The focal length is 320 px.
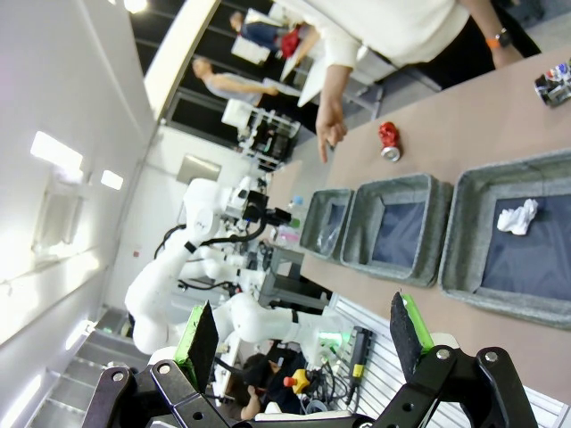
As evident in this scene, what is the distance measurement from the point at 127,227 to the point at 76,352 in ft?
8.661

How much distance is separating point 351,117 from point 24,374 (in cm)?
432.2

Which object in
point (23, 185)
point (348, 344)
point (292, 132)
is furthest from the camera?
point (292, 132)

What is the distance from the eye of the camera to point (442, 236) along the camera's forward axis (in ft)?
1.973

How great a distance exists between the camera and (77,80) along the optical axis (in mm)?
2145

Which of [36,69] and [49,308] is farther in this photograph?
[49,308]

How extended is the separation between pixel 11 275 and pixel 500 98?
2890mm

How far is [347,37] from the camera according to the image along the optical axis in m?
0.792

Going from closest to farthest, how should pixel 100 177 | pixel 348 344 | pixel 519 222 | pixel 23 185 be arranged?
pixel 519 222, pixel 348 344, pixel 23 185, pixel 100 177

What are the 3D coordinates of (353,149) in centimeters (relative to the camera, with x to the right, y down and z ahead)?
(26.0, -26.3, 117.8)

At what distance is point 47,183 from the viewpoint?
2.208 meters

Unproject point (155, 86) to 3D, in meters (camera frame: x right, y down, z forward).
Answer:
(-2.143, -2.260, 4.923)

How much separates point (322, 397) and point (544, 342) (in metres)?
0.866

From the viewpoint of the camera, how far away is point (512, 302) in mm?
415

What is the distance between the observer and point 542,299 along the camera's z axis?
362mm

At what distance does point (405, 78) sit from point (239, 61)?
123.46 inches

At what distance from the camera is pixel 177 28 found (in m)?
4.526

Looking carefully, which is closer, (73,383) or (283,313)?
(283,313)

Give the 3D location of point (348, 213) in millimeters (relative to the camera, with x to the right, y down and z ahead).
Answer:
(184, -20, 920)

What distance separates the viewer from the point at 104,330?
14.242ft

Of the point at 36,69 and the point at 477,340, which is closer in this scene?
the point at 477,340

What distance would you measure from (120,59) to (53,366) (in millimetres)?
3428

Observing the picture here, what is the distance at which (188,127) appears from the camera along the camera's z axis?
5929 millimetres
